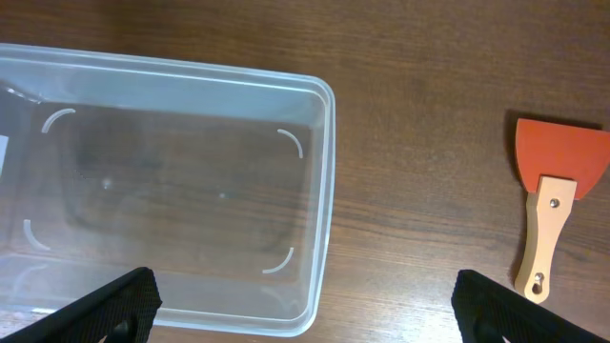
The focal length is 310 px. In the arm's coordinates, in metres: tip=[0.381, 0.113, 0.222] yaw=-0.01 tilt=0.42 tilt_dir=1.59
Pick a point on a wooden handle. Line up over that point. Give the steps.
Wooden handle: pixel (547, 206)
Going straight down, the gripper lands at: (306, 201)
Gap right in the image ≈ 0.239 m
Gap up in the image ≈ -0.002 m
Image right, in the arm's axes = (cos(yaw), sin(yaw)) = (cos(-0.01), sin(-0.01)) = (1.000, -0.010)
Image up, in the arm's axes = (-sin(yaw), cos(yaw)) = (0.010, 1.000)
Move = gap right * image right + gap up * image up = 0.239 * (1.000, -0.010) + (-0.002) * (0.010, 1.000) = (0.239, -0.004) m
Goal = tip + move = (0.381, 0.113) + (0.239, -0.004) = (0.620, 0.109) m
Length of the move = sqrt(0.239^2 + (-0.004)^2) = 0.239 m
Lined up before moving (within 0.02 m)? 0.239 >= 0.02, so no
